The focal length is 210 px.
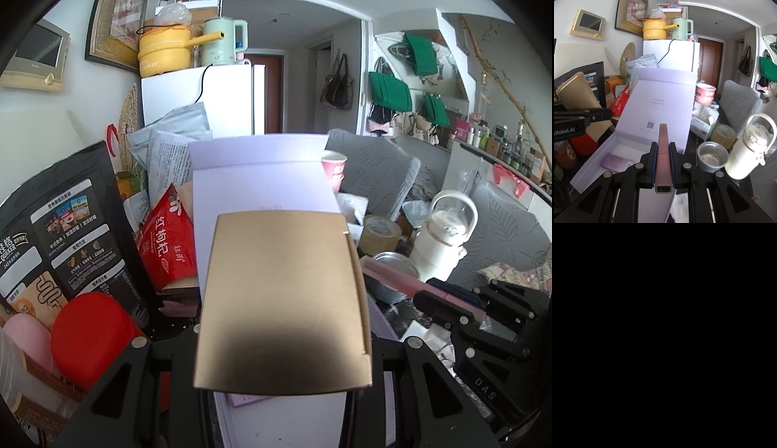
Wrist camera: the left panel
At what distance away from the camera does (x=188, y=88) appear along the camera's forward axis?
2.035ft

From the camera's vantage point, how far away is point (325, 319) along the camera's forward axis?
0.067m

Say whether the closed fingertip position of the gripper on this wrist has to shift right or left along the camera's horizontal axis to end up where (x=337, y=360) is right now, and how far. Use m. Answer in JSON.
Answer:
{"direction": "right", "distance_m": 0.020}

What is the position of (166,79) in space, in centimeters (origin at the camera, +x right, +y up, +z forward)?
(-41.5, 59.0, 56.8)

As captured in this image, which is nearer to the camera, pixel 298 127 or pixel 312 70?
pixel 312 70

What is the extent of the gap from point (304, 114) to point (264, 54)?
1382 mm

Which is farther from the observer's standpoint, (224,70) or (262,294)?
(224,70)

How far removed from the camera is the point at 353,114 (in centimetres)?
164.6

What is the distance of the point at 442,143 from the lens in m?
1.711

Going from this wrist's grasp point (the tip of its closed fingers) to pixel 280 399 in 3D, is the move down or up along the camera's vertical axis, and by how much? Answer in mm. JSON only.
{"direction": "down", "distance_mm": 166}

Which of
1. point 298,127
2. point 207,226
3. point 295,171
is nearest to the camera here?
point 207,226

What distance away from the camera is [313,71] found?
230.9cm

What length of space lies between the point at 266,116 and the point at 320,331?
12.796ft

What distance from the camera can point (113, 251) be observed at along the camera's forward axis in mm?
190

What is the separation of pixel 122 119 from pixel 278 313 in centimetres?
48.3

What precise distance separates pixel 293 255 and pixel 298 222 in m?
0.019

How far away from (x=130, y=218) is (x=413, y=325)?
1.798 feet

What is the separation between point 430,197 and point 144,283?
6.732ft

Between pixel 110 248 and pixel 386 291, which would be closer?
pixel 110 248

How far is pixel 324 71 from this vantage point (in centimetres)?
208.3

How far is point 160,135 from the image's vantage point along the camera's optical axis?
0.349 m

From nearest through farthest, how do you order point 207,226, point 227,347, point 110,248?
point 227,347, point 110,248, point 207,226

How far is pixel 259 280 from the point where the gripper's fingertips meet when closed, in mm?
56

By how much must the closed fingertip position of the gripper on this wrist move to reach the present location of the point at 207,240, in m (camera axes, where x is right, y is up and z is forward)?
(-0.090, 0.026, 0.143)

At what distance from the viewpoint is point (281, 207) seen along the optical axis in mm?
309

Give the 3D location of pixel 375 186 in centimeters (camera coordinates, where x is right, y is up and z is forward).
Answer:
(31.6, 14.6, 60.0)

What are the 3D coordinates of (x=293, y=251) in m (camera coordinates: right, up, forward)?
(0.007, -0.007, 0.087)
